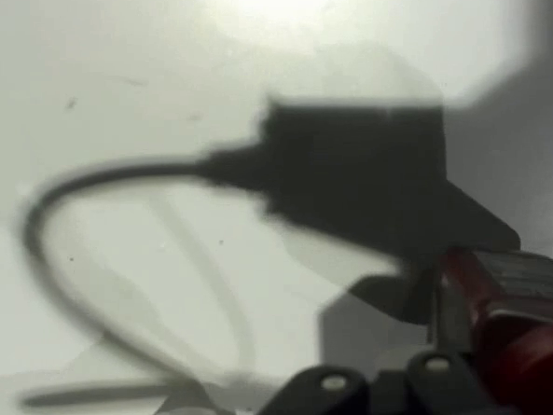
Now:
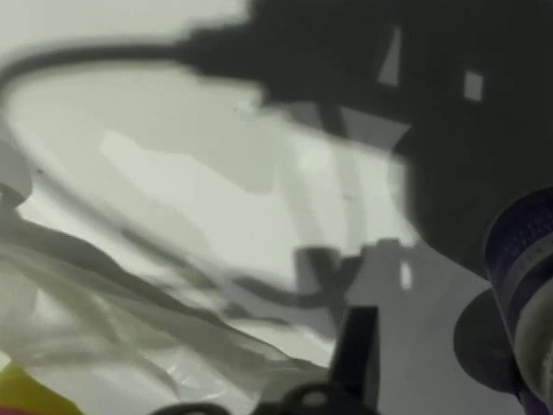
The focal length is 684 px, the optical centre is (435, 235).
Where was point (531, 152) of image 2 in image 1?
out of view
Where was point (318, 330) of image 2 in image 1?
out of view
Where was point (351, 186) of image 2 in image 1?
hidden
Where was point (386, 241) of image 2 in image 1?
out of view
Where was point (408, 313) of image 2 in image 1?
out of view
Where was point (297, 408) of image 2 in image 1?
on the gripper
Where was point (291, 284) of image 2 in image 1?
out of view
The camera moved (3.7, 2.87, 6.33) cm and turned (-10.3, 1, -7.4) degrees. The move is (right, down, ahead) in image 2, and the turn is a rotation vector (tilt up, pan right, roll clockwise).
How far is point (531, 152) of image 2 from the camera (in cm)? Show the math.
Same point in image 1: out of view, so can't triangulate
Depth ≈ 21.7 cm
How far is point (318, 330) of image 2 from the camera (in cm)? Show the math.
Same point in image 1: out of view, so can't triangulate
Depth ≈ 23.8 cm
